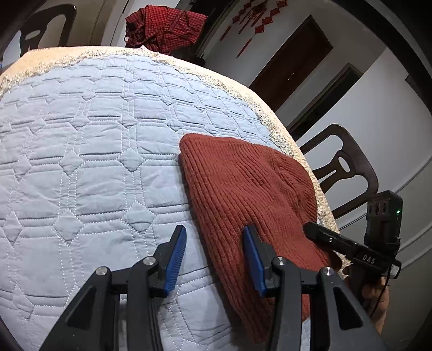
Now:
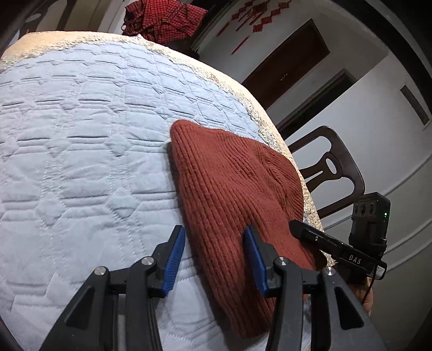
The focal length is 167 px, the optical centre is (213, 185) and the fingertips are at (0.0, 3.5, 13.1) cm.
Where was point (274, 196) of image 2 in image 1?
[287, 201]
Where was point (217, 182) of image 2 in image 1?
[227, 193]
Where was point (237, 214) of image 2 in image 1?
[249, 223]
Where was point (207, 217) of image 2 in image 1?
[220, 228]
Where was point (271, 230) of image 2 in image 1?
[283, 237]
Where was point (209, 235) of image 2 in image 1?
[222, 245]
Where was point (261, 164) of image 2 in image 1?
[273, 170]
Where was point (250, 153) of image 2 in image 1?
[261, 160]
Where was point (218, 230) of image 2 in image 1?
[231, 240]
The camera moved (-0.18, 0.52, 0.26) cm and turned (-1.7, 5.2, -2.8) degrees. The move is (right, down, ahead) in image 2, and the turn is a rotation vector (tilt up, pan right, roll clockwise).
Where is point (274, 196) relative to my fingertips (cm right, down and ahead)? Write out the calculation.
Same point in image 1: (287, 201)
Lens distortion: small
With the camera's turn undone = (287, 201) rotated by (1.7, -5.2, 2.8) degrees = (269, 199)
Parallax in x = 269 - 274 = -5 px, too small to triangulate
Depth ≈ 17.2 cm
Right of the camera ≈ 6.6 cm
Down from the camera ≈ 1.1 cm
Offset = (right, down, depth) - fingertips = (6.6, 1.1, 17.2) - (0.0, 3.5, 13.1) = (6.6, -2.4, 4.1) cm
Between the fingers? no
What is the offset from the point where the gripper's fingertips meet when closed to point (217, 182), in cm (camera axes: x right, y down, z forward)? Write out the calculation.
Same point in image 1: (227, 193)
Lens distortion: small
With the camera's turn undone = (227, 193) rotated by (1.7, -5.2, 2.8) degrees = (212, 188)
Parallax in y = 188 - 182 = 6 px, too small to triangulate
Depth ≈ 13.6 cm
Right of the camera = (x - centre x) · depth / focal length = (217 - 213) · 13.6 / 167 = 0.3 cm
Down from the camera = (y - centre y) · depth / focal length = (182 - 185) · 13.6 / 167 = -0.2 cm
Offset = (right, down, depth) - fingertips = (0.3, -0.2, 13.6) - (0.0, 3.5, 13.1) = (0.3, -3.7, 0.5) cm
Between the fingers? no
